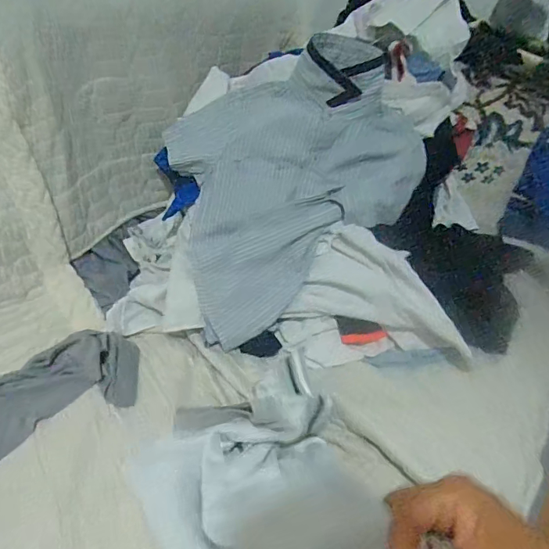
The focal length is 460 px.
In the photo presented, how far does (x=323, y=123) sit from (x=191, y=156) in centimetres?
20.6

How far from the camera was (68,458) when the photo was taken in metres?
0.500

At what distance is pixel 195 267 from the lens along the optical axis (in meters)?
0.665

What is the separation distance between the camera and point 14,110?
595 mm

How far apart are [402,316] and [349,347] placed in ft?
0.294

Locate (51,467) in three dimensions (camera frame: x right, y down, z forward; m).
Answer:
(-0.236, 0.204, 0.490)

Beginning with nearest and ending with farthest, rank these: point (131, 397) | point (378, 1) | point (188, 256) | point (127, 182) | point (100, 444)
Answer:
point (100, 444)
point (131, 397)
point (188, 256)
point (127, 182)
point (378, 1)

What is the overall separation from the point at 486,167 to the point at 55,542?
82.9 centimetres

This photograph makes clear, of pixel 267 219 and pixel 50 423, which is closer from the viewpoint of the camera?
pixel 50 423

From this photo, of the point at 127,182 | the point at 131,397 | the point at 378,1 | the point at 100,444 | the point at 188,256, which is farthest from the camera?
the point at 378,1

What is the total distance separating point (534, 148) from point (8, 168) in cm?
85.0

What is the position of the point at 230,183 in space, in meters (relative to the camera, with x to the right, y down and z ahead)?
(-0.067, -0.137, 0.697)

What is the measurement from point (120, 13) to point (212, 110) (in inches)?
7.07

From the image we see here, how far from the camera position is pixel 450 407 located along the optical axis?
0.599 meters

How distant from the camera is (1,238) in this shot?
0.630m

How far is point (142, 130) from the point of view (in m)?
0.773

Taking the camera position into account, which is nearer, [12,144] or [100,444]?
[100,444]

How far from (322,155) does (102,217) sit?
0.363 metres

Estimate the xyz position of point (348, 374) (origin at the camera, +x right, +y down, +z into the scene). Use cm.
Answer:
(9.9, 13.4, 62.2)

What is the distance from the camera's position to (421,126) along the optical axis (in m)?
0.713

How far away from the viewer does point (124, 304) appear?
67.2 cm

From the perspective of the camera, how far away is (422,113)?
0.709 meters

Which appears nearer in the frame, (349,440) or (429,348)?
(349,440)
